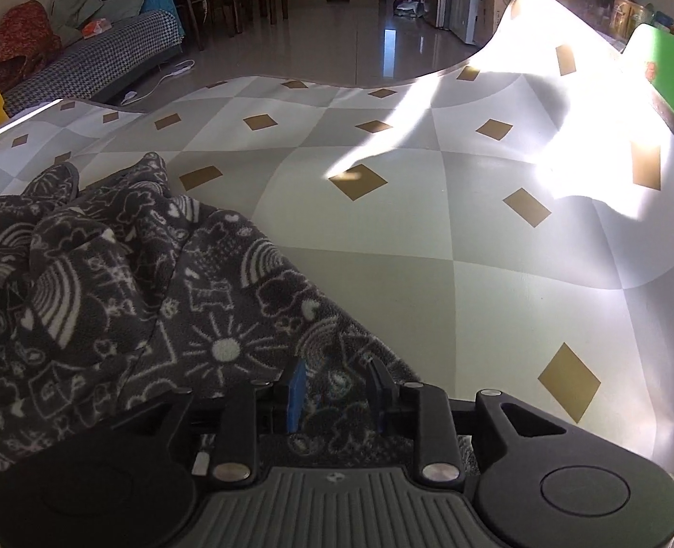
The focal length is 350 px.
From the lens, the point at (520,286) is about 251 millimetres away.
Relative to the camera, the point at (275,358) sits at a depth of 213 millimetres.
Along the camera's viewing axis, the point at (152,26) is 1394 millimetres out.
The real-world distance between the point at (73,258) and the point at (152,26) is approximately 1997 millimetres.
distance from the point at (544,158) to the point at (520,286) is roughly 224 millimetres
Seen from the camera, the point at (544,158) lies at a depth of 370 millimetres.
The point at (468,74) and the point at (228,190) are 492 millimetres apart.
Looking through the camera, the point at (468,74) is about 545 millimetres away.
